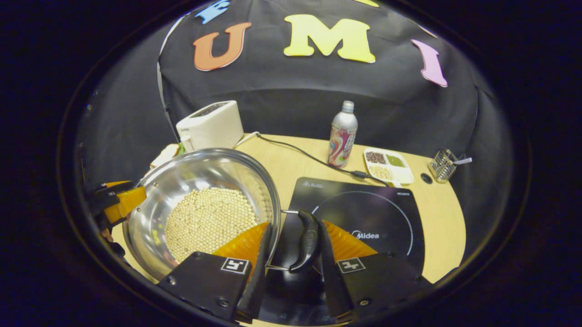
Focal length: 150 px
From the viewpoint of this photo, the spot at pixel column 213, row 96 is 54 cm away.
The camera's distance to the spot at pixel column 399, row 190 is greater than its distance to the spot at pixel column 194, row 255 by 21 cm.
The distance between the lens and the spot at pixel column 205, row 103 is 57 cm.
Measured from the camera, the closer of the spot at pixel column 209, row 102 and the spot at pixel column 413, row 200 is the spot at pixel column 413, row 200.
